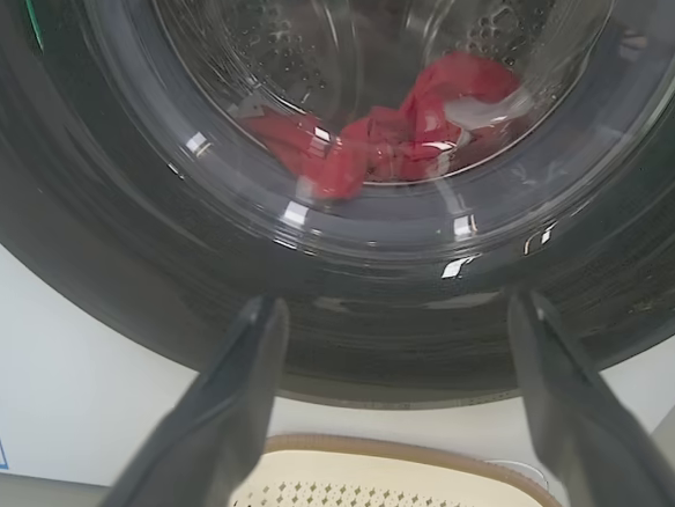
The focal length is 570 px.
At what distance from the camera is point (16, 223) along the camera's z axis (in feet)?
1.001

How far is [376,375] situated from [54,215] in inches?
7.76

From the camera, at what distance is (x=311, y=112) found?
0.387m

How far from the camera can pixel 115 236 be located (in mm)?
312

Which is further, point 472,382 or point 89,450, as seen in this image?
point 89,450

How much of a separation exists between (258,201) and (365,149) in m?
0.088

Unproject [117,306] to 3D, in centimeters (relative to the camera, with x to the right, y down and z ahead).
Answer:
(-12.3, 2.9, 33.5)

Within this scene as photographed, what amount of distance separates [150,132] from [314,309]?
135 mm

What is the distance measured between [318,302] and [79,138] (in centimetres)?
15.3

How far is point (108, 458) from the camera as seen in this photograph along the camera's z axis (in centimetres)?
47.7

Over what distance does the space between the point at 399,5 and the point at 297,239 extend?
163 mm

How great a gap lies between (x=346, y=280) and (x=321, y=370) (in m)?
0.057

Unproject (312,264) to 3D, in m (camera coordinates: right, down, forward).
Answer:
(-0.014, 0.006, 0.339)

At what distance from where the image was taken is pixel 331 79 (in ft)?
1.240

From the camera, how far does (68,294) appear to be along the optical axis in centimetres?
33.4

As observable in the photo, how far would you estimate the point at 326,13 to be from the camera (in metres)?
0.353

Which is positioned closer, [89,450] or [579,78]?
[579,78]

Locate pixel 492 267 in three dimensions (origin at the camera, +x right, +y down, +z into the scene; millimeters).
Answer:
(91, 9, 325)

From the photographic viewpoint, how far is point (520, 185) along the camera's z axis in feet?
1.105

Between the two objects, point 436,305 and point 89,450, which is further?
point 89,450

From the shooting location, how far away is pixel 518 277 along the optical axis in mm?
320
